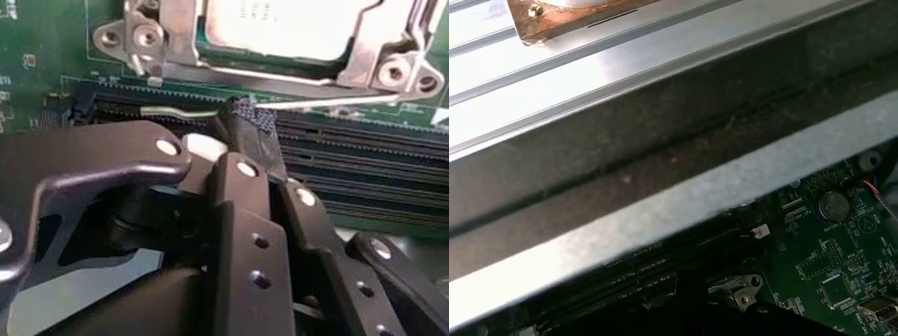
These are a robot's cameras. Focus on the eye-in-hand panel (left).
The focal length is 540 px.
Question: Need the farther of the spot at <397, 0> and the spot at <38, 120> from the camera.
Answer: the spot at <38, 120>

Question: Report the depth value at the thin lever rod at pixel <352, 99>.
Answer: 0.162 m

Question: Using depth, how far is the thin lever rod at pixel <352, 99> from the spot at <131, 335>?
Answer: 0.112 m

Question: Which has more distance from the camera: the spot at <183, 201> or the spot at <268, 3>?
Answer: the spot at <268, 3>

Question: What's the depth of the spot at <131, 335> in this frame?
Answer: 0.072 m

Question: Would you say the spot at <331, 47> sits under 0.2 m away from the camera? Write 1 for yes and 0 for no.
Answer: 1

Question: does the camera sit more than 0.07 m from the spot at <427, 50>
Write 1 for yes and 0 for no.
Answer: 1

